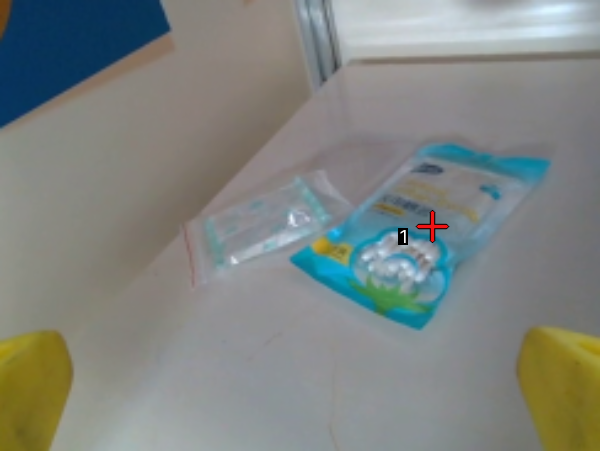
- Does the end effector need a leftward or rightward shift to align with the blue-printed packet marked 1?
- Right.
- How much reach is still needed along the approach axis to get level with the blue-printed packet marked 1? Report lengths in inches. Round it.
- 7 inches.
